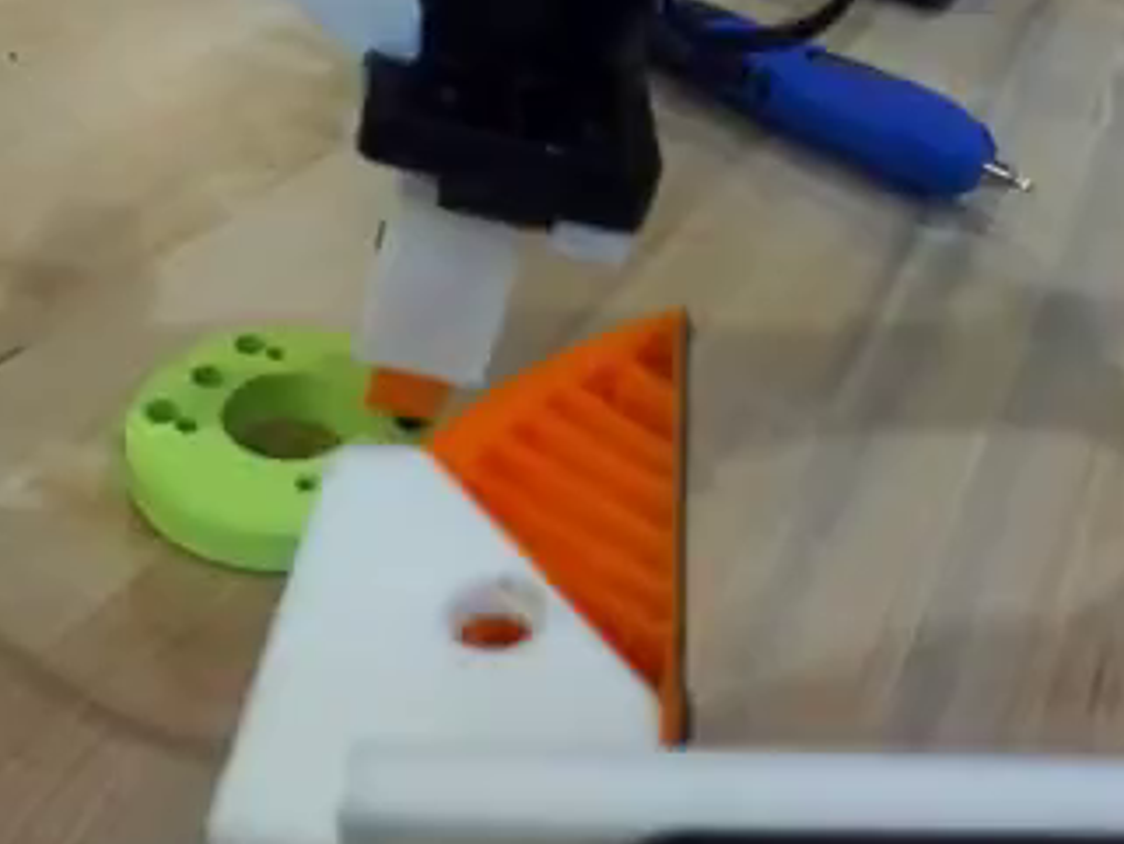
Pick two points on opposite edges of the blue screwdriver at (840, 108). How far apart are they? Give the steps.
Actual size ≈ 4.4 cm
Edges: (820, 153), (861, 64)
Apparent size = √((861 - 820)² + (153 - 64)²) = 98 px
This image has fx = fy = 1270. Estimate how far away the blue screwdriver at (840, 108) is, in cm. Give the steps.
Distance = focal length × actual size / apparent size = 1270 × 4.4 / 98 = 57.0 cm
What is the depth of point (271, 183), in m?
0.496
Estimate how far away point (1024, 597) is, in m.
0.396
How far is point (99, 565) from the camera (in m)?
0.336
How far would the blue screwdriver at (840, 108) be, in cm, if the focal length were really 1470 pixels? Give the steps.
Distance = focal length × actual size / apparent size = 1470 × 4.4 / 98 = 66.0 cm
